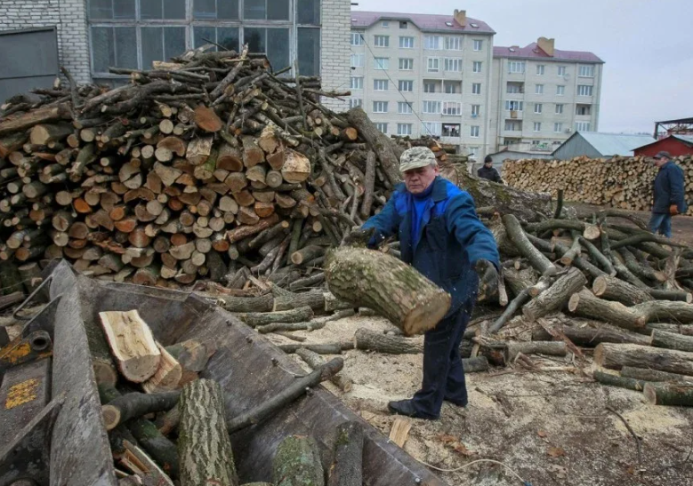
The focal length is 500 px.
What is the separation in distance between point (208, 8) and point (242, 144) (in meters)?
5.16

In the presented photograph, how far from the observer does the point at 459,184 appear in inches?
292

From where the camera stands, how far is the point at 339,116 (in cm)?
795

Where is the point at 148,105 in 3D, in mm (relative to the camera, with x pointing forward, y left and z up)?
(6418, 2548, 1771)

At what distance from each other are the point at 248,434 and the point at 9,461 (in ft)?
3.40

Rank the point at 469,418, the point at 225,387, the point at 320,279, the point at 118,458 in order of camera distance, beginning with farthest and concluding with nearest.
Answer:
the point at 320,279
the point at 469,418
the point at 225,387
the point at 118,458

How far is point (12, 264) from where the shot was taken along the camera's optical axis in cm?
660

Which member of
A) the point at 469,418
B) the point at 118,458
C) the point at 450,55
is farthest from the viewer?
the point at 450,55

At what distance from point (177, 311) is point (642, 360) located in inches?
153

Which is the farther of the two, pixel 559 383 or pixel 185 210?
pixel 185 210

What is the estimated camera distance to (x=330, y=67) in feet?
33.5

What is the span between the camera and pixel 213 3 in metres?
9.95

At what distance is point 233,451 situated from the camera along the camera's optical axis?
2539mm

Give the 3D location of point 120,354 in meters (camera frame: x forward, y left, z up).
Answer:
(2.87, 1.30, -0.64)

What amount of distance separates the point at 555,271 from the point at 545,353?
4.61 ft

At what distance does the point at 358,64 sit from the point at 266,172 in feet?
154

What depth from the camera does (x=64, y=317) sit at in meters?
3.02

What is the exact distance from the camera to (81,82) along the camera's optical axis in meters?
9.83

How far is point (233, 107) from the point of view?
262 inches

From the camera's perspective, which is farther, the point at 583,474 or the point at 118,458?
the point at 583,474

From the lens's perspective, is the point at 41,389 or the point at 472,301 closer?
the point at 41,389

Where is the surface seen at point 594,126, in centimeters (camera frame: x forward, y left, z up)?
(5781, -2871, 1348)

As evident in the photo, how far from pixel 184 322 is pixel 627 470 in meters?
3.08
